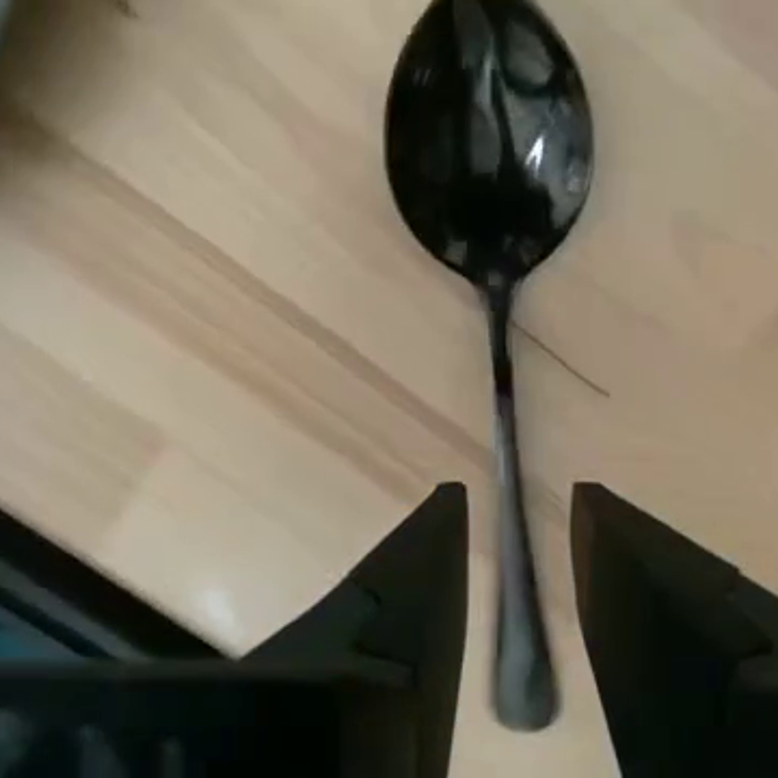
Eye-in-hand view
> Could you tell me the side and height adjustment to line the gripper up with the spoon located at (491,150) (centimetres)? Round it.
Correction is 1 centimetre to the left and 5 centimetres up.
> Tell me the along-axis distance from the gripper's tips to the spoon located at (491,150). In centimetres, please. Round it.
4 centimetres along the approach axis.
